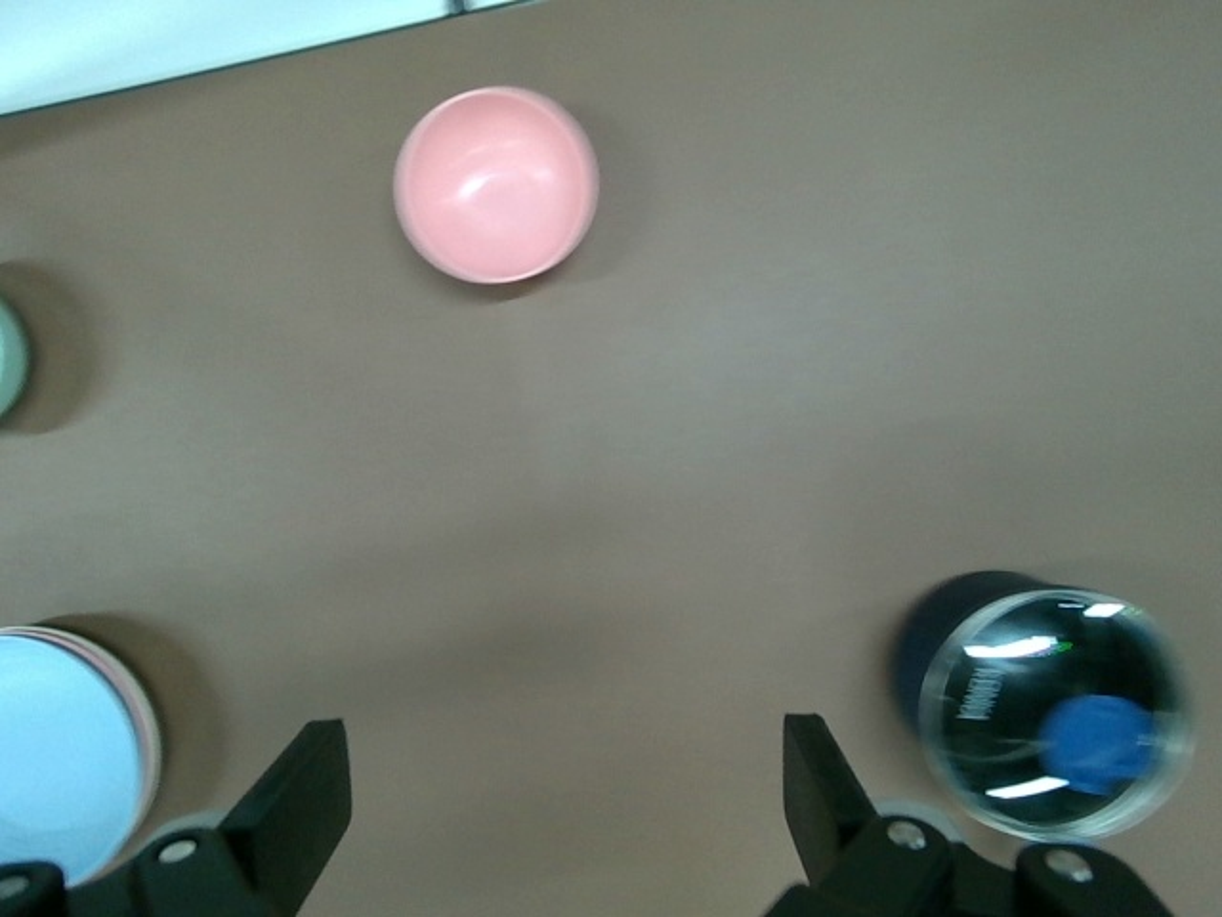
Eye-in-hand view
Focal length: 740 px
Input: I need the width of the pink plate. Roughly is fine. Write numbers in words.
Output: fifteen centimetres
